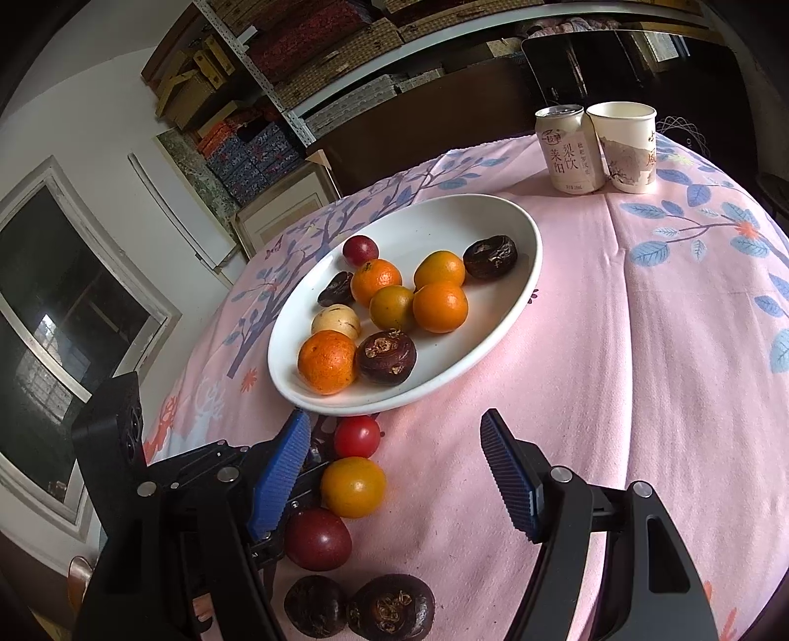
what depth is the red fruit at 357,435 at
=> The distance between the lens and the red fruit at 357,435 is 6.9 in.
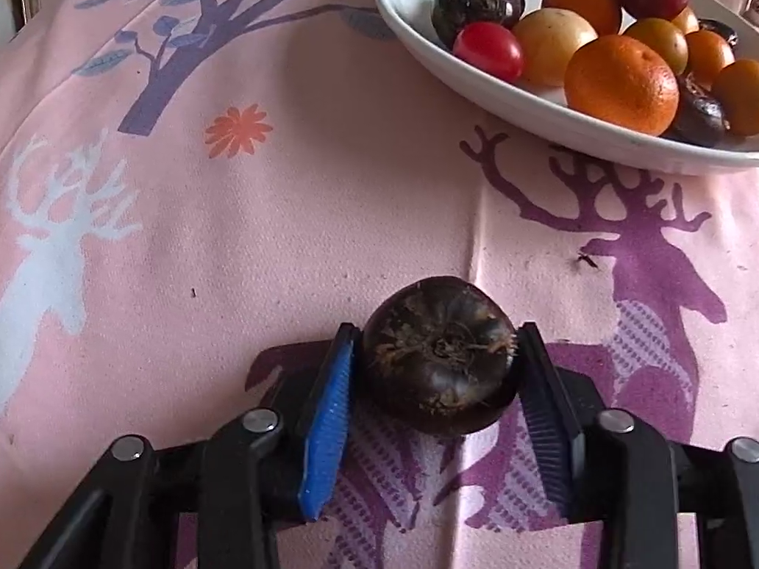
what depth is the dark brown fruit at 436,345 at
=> The distance between the lens and the dark brown fruit at 436,345 is 4.2 in.
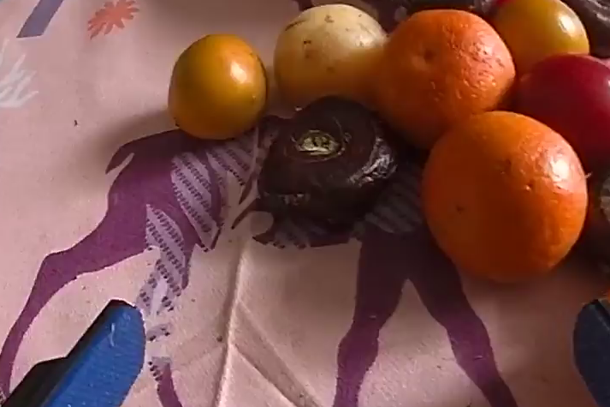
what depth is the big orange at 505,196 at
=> The distance between the lens and the big orange at 505,196 is 4.7 in.
